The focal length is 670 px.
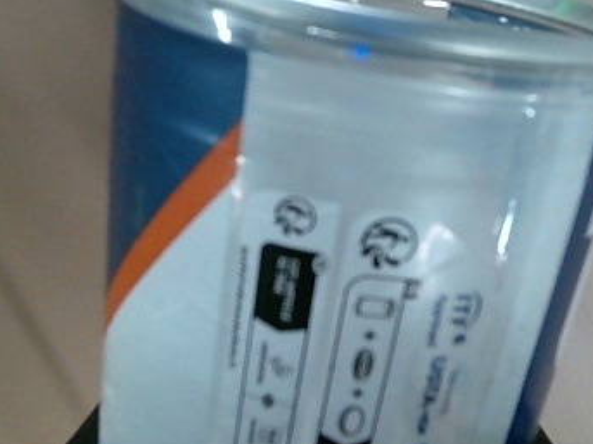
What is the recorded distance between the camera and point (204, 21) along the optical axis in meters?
0.083

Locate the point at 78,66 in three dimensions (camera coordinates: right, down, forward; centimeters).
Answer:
(-7.5, -5.4, 23.5)

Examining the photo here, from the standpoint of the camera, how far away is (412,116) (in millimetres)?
81

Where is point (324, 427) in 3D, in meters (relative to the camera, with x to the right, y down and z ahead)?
(0.004, 0.028, 0.094)

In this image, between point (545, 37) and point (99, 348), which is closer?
point (545, 37)

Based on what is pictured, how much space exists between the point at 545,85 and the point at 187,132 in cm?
4.8

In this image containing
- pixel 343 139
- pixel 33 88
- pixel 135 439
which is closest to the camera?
pixel 343 139

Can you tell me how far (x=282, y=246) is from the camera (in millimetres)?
87

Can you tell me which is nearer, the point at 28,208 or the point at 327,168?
the point at 327,168

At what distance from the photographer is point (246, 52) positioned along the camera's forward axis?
3.21 inches

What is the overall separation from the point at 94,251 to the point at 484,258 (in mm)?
185

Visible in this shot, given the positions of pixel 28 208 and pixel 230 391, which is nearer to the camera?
pixel 230 391

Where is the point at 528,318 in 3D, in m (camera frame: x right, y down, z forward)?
(0.034, 0.014, 0.098)

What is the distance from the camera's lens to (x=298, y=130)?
0.271 ft

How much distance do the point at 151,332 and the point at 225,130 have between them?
3.3 centimetres

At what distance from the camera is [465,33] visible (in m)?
0.078

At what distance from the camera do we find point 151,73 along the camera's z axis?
0.299 ft

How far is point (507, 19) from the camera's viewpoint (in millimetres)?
194

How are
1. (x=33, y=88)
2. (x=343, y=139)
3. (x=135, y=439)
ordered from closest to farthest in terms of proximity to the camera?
1. (x=343, y=139)
2. (x=135, y=439)
3. (x=33, y=88)

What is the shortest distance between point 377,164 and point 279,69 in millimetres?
17

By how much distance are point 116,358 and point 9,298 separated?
0.169 metres

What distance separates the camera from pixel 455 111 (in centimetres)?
8.2

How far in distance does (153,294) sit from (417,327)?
0.038m
